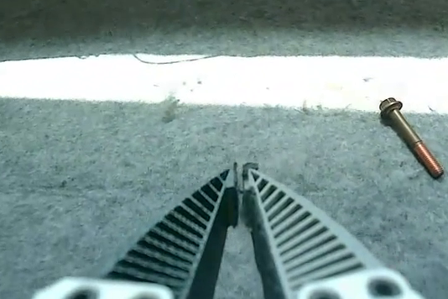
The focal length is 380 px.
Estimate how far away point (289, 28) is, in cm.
41.6
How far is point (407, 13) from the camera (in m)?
0.441
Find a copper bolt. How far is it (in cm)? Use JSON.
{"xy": [389, 107], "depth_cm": 31.7}
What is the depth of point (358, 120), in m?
0.326
